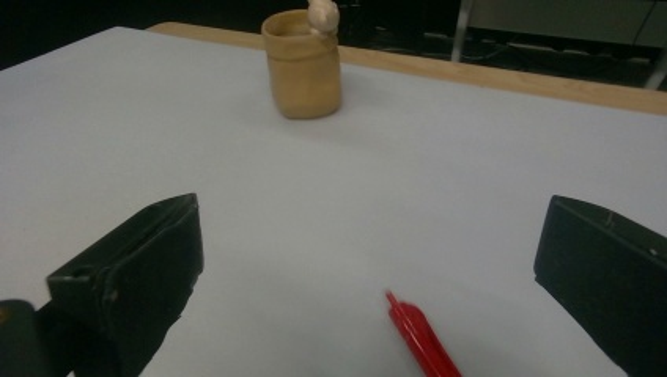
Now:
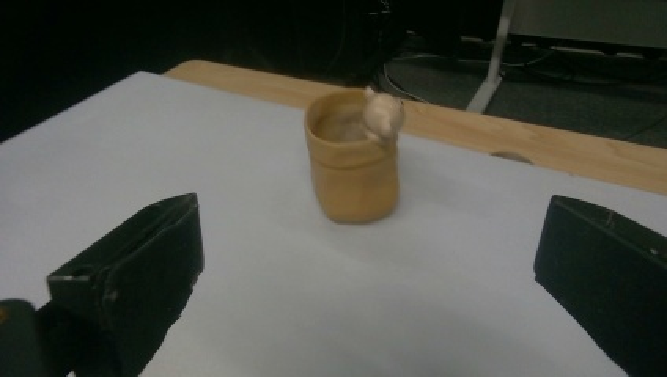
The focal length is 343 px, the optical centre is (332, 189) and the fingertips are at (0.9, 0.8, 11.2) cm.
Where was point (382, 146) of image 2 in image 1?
[322, 41]
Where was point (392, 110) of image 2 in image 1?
[328, 9]
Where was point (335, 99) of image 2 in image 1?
[289, 19]
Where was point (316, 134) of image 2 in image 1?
[271, 33]
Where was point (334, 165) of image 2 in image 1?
[285, 58]
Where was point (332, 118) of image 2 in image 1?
[288, 34]
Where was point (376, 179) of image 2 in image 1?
[321, 74]
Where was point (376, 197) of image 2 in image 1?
[321, 92]
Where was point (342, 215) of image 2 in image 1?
[293, 108]
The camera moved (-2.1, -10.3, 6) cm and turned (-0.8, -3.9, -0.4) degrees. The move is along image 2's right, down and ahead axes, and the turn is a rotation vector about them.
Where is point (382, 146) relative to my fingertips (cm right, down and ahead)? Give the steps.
Match in image 1: (322, 41)
Lens distortion: small
Corrected for the turn = (322, 41) rotated by (0.8, 3.9, 0.4) degrees = (346, 35)
Shift in y = 35 − 146 = -111 px
Pixels from centre = 35 − 189 = -154 px
Depth = (focal length × move down − pixels from centre × move ahead) / shift = (343 × (-10.3) − (-154) × 6) / (-111) = (-3532.9 − (-924)) / (-111) = -2608.9 / (-111) = 23.5 cm
Right of the camera = (x − centre x) × depth / focal length = (382 − 332) × 23.5 / 343 = 3.4 cm
Down from the camera = (y − centre y) × depth / focal length = (146 − 189) × 23.5 / 343 = -2.9 cm
From the fingertips = (right, down, depth) − fingertips = (3.4, -2.9, 23.5) − (0.9, 0.8, 11.2) = (2.5, -3.7, 12.3) cm
Between the fingers? no
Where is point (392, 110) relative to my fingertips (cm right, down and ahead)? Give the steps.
Match in image 1: (328, 9)
Lens distortion: small
Corrected for the turn = (328, 9) rotated by (0.8, 3.9, 0.4) degrees = (353, 3)
Shift in y = 3 − 110 = -107 px
Pixels from centre = 3 − 189 = -186 px
Depth = (focal length × move down − pixels from centre × move ahead) / shift = (343 × (-10.3) − (-186) × 6) / (-107) = (-3532.9 − (-1116)) / (-107) = -2416.9 / (-107) = 22.6 cm
Right of the camera = (x − centre x) × depth / focal length = (392 − 332) × 22.6 / 343 = 4.0 cm
Down from the camera = (y − centre y) × depth / focal length = (110 − 189) × 22.6 / 343 = -5.2 cm
From the fingertips = (right, down, depth) − fingertips = (4.0, -5.2, 22.6) − (0.9, 0.8, 11.2) = (3.1, -6.0, 11.4) cm
Between the fingers? no
